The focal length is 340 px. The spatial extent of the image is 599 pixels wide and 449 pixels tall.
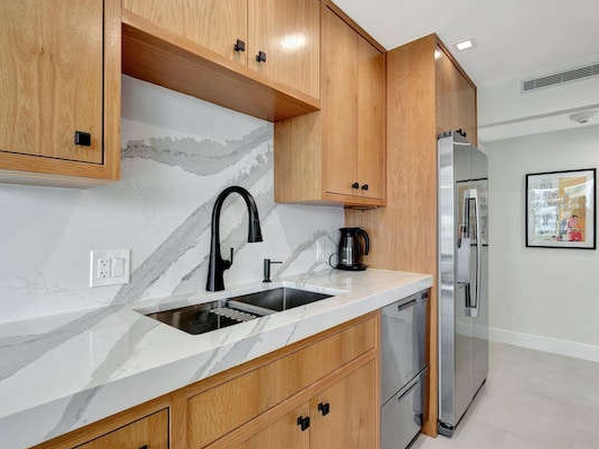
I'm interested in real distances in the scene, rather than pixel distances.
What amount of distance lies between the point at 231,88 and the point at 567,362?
3853 mm

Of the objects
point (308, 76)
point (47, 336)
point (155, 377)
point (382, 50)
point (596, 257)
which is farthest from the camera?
point (596, 257)

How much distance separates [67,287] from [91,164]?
495 mm

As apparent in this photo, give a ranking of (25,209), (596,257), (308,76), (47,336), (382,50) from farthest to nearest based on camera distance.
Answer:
(596,257), (382,50), (308,76), (25,209), (47,336)

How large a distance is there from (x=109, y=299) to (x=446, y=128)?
2.20 m

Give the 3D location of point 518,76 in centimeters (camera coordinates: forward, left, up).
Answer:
(267, -175, 118)

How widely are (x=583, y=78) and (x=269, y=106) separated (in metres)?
2.38

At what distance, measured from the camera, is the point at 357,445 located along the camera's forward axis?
1.45 m

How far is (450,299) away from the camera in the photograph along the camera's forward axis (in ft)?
6.72

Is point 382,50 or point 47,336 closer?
point 47,336

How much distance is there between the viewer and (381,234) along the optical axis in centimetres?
236

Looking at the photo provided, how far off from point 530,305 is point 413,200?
2.43 metres

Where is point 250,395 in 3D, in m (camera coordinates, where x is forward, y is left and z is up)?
(0.98, 0.14, -0.50)

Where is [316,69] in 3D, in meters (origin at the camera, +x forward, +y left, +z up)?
(1.75, -0.09, 0.80)

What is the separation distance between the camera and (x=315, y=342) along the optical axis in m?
1.22

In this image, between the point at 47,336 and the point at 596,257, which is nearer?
the point at 47,336

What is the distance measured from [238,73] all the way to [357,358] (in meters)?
1.28

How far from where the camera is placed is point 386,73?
7.71ft

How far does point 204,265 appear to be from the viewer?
5.19 feet

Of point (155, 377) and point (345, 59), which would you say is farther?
point (345, 59)

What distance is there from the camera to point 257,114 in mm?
1820

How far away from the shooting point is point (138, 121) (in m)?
1.39

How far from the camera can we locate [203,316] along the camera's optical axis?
145 centimetres
